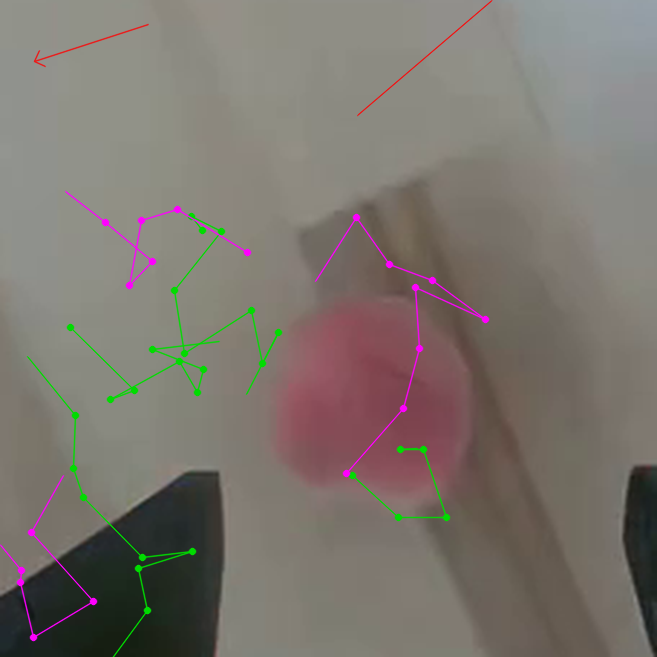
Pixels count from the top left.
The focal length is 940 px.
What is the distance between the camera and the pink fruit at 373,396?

about 5.3 inches

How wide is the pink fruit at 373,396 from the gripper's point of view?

about 1.2 inches

